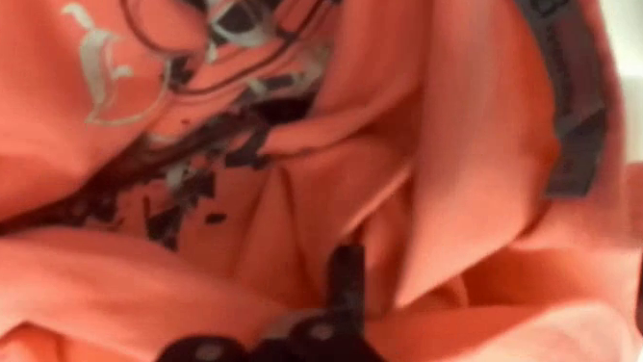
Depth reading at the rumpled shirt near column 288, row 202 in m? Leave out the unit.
0.178

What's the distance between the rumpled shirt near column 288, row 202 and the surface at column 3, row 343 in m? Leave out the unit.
0.079

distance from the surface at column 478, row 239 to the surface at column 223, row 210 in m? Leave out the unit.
0.065

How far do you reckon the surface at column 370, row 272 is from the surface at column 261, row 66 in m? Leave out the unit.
0.057

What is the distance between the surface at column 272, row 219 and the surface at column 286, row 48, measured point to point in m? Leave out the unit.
0.042

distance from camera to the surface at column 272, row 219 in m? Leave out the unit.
0.178

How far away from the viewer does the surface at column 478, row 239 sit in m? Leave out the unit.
0.159

